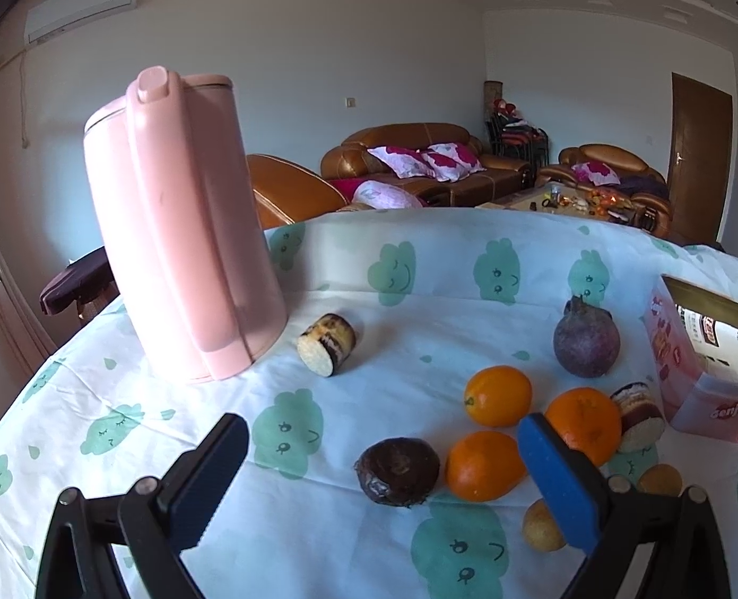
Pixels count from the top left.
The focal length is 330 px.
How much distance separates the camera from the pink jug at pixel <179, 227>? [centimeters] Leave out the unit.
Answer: 12.6
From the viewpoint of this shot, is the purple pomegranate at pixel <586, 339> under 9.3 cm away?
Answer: no
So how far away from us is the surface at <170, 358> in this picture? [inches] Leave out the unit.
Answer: 8.2
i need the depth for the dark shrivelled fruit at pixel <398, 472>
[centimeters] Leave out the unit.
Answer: 12.7
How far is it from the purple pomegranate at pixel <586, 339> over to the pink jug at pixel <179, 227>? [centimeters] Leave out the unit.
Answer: 23.2
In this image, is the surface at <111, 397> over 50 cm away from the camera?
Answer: no
